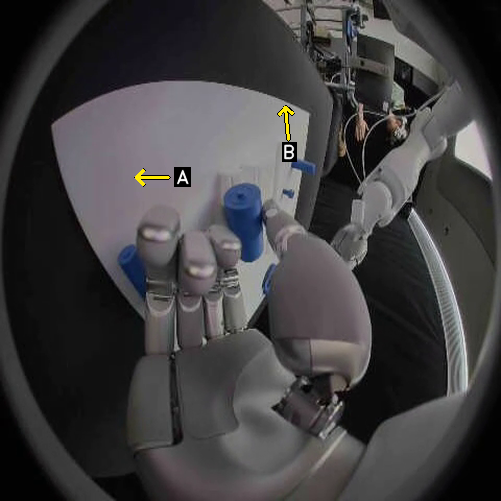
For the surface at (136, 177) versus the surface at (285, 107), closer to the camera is the surface at (136, 177).
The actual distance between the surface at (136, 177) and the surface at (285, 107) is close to 218 mm.
